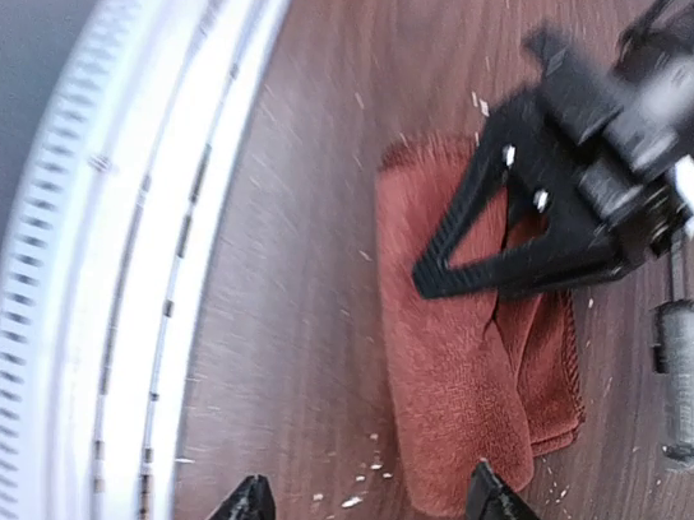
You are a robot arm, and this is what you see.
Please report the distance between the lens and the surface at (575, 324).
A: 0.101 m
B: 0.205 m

B

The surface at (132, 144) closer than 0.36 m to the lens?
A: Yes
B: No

A

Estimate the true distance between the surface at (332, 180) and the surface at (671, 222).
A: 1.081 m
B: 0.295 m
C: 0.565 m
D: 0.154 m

D

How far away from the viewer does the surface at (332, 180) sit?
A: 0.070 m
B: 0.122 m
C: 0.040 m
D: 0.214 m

D

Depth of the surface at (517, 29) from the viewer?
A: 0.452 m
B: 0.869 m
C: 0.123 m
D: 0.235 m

D

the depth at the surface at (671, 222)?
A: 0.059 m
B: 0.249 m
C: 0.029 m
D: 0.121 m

D

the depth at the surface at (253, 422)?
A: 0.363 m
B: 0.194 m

B

